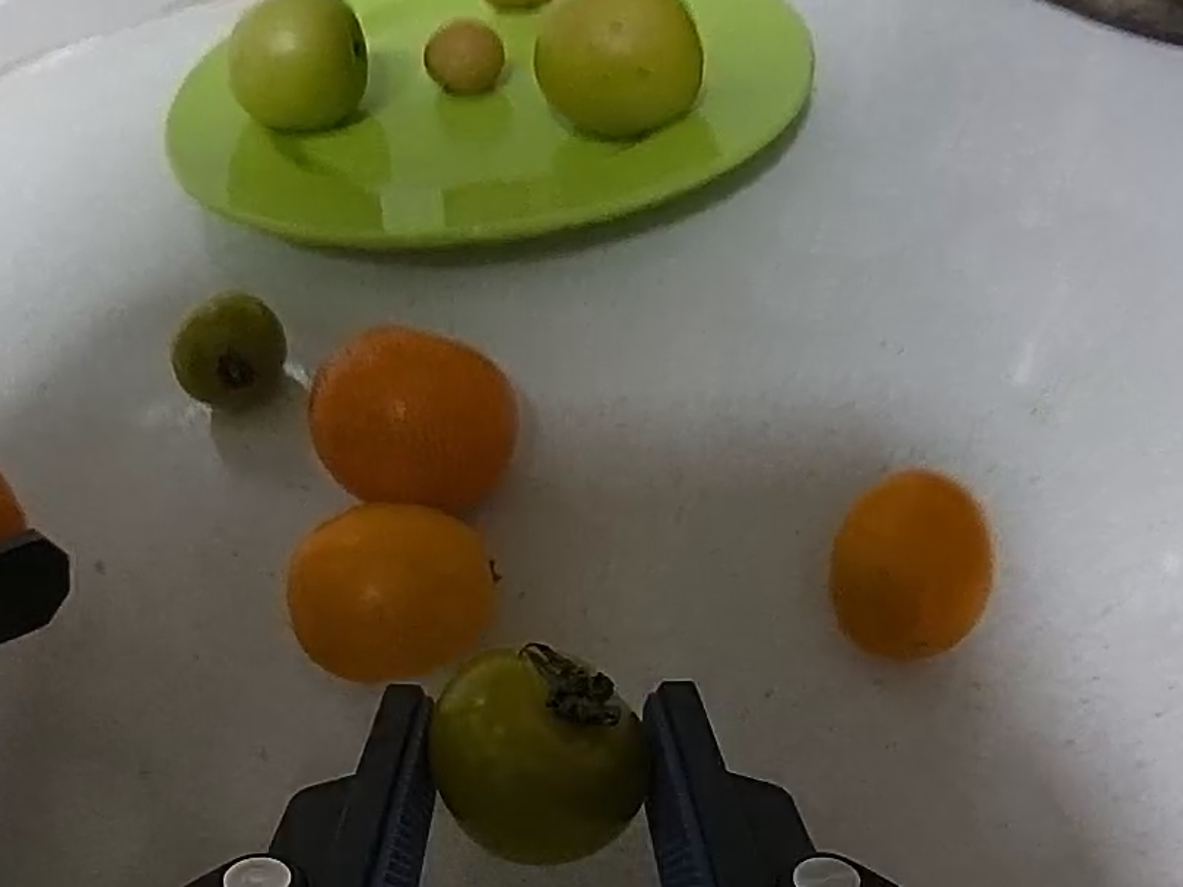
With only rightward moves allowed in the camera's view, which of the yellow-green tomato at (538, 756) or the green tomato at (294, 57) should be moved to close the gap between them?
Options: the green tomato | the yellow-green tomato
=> the green tomato
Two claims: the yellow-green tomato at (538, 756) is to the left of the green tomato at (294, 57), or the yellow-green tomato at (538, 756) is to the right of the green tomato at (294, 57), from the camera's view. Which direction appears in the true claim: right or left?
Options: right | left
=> right
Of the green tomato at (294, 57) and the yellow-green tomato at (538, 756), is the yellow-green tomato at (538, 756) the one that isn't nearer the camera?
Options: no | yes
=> no
